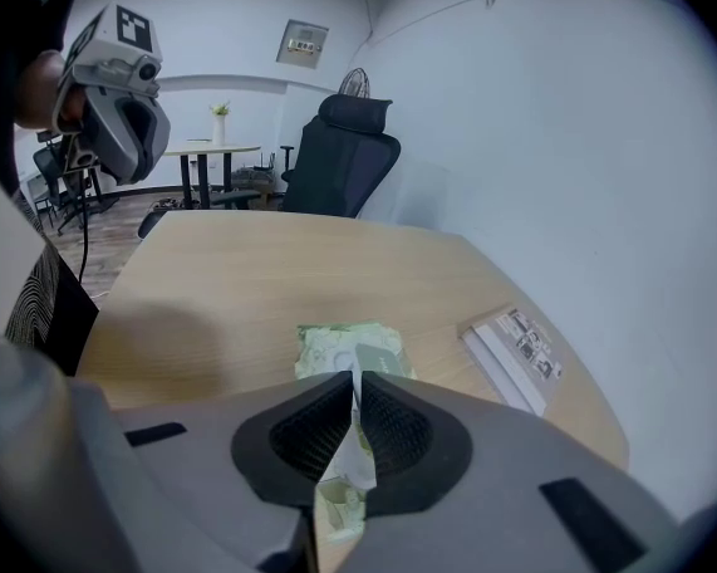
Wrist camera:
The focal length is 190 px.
How long would a straight line from point (397, 312) to the pale lid @ (348, 456) be? Tell me briefly. -> Around 8.2 in, point to point.
Depth to point (278, 111), please. Answer in a sentence. -> The depth is 64.6 in.
Need depth of the pale lid @ (348, 456) from the camera. Tell me briefly. -> Around 5.5 in.
I want to know how far point (428, 299) is from the camera. Answer in a sentence. -> Its depth is about 13.5 in.
How far does the camera sit from point (217, 317)? Tell me briefly. -> Somewhere near 8.0 in.
I'd like the distance from the camera to point (415, 171). Answer in a sentence. -> I'd say 39.7 in.
Quick one: depth of point (433, 304)? Tell me briefly. -> Looks like 13.3 in.
